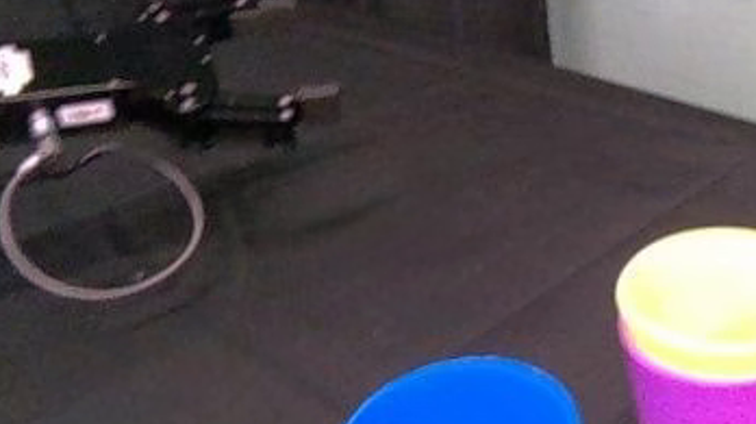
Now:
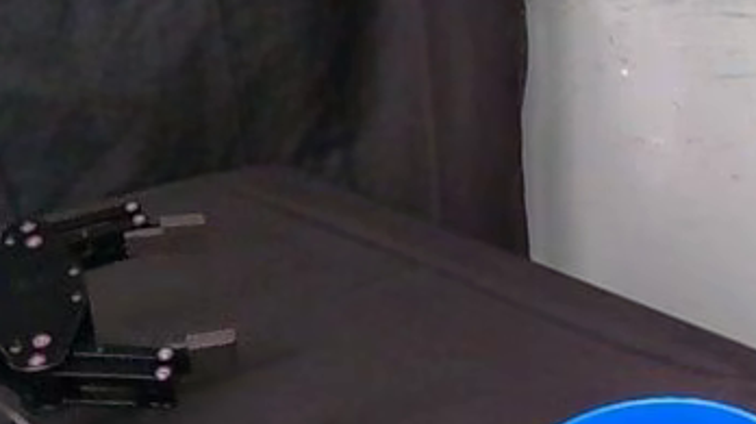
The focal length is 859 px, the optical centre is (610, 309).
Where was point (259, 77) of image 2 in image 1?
out of view
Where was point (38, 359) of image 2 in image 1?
[188, 102]
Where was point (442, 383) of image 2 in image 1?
[495, 159]
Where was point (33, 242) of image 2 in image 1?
[161, 18]
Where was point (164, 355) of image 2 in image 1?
[283, 102]
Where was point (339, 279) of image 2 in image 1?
[391, 88]
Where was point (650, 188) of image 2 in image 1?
[664, 14]
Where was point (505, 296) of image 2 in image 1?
[541, 95]
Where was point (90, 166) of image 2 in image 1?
[144, 1]
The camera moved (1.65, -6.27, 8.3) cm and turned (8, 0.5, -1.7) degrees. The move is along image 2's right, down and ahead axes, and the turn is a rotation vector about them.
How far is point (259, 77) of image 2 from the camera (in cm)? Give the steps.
Same point in image 1: out of view, so can't triangulate
Estimated depth ≈ 78.2 cm
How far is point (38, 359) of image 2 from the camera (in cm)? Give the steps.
Same point in image 1: (188, 102)
Lens distortion: too large to triangulate
Estimated depth ≈ 31.0 cm
